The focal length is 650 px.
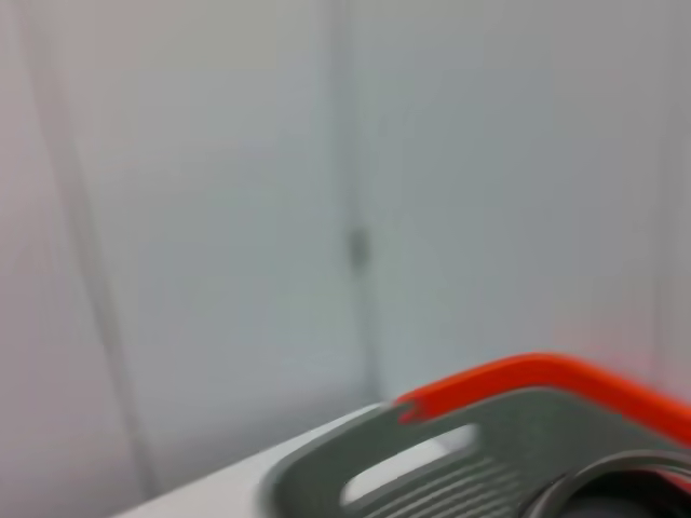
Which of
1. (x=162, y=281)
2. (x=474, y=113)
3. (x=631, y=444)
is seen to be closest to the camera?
(x=631, y=444)

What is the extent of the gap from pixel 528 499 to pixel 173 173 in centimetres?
48.2

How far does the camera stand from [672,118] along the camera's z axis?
0.721 m

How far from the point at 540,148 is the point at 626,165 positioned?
0.387ft

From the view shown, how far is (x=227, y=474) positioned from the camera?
741 mm

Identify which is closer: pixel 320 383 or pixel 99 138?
pixel 99 138

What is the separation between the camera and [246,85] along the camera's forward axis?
71.2cm

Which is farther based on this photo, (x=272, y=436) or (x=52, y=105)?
(x=272, y=436)

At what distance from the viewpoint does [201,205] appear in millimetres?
737

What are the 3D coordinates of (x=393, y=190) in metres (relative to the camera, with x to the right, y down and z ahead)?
(0.047, -0.081, 0.742)

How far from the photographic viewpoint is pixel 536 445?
1.709ft

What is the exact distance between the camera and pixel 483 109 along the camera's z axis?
63.8cm

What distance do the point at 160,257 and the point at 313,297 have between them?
0.188 metres

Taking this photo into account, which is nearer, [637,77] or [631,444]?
[631,444]

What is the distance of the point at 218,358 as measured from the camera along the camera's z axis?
2.604ft

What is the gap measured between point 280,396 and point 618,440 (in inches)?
17.81

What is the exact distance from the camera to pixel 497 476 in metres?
0.519

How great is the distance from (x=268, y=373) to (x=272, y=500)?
0.428 metres

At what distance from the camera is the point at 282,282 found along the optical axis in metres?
0.790

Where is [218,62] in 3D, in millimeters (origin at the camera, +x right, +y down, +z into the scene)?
(-142, -212, 698)

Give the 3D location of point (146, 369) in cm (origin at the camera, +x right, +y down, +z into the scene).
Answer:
(-24.1, 12.7, 77.1)

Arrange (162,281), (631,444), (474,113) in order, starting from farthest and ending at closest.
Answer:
(162,281) → (474,113) → (631,444)

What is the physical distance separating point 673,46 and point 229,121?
1.566 ft
